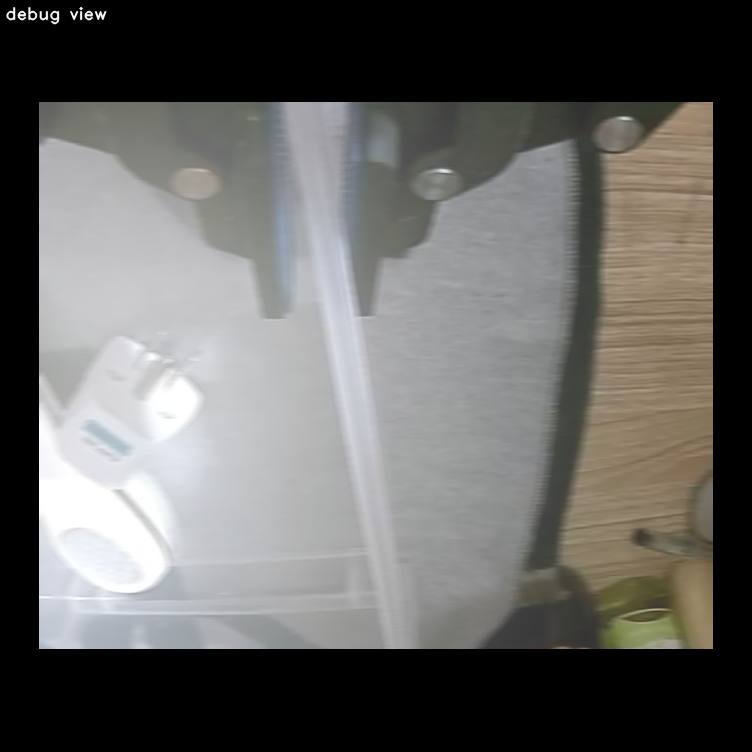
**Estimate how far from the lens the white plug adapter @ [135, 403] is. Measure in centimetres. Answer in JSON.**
{"estimate_cm": 16.3}

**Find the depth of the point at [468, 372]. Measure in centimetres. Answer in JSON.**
{"estimate_cm": 19.9}

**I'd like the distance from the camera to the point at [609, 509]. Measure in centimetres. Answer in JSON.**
{"estimate_cm": 24.7}

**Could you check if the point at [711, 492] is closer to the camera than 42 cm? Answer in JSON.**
{"estimate": true}

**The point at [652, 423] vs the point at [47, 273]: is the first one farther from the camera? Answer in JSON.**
{"estimate": true}

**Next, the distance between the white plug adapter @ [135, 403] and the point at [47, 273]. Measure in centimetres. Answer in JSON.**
{"estimate_cm": 5.9}

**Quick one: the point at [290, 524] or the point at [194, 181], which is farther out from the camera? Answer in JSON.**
{"estimate": "point at [290, 524]"}

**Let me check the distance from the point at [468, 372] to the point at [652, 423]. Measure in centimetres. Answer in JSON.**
{"estimate_cm": 9.0}

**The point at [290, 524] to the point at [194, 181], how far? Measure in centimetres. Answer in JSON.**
{"estimate_cm": 17.2}

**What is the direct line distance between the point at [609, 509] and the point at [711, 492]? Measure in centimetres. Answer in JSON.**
{"estimate_cm": 5.5}

